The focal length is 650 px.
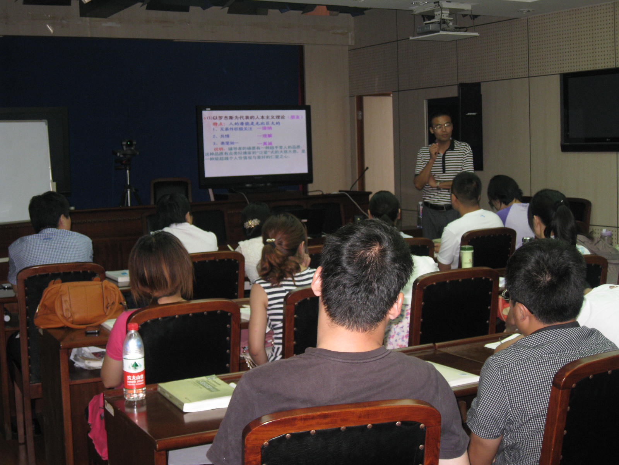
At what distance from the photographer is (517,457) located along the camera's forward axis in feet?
5.23

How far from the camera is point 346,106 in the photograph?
9.27 meters

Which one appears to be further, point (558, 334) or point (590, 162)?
point (590, 162)

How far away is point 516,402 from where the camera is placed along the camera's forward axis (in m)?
1.54

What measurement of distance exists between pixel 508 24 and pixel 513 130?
108cm

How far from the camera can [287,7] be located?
7586 mm

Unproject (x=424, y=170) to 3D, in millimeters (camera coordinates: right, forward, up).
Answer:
(1093, 6148, 588)

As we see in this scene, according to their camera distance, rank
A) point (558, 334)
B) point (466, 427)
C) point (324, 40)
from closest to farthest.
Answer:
point (558, 334) → point (466, 427) → point (324, 40)

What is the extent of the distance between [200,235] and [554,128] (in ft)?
13.2

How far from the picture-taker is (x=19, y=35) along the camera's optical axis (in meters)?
7.32

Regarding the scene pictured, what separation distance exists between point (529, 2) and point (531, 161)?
64.9 inches

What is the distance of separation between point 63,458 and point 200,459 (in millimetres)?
1272

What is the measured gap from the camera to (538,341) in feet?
5.29

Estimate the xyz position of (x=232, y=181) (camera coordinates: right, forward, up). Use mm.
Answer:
(-890, 7492, 582)

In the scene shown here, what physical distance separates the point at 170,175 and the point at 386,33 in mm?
3379

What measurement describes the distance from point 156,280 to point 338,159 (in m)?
7.29

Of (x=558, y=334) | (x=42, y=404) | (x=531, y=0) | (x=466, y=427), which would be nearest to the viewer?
(x=558, y=334)

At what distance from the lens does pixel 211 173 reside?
7.43m

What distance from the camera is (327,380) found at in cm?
116

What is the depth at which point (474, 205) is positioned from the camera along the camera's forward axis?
4.31 metres

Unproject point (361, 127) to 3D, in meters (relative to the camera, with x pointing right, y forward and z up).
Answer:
(0.74, 9.29, 1.50)

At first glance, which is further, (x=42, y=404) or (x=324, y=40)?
(x=324, y=40)

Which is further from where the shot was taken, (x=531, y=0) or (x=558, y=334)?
(x=531, y=0)
